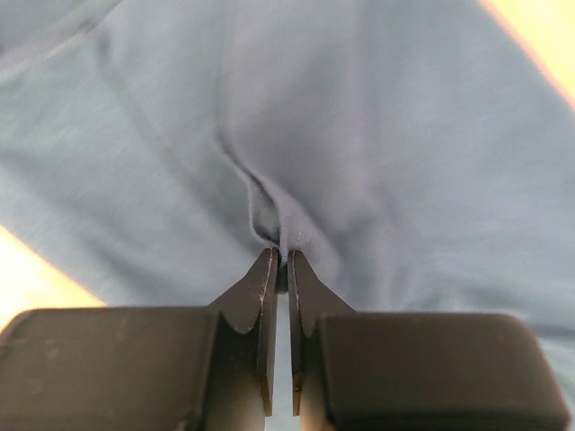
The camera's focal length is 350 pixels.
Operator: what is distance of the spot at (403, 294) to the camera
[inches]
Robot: 7.0
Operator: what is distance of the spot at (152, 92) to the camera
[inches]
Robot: 6.2
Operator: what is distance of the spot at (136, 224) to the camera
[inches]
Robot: 6.5
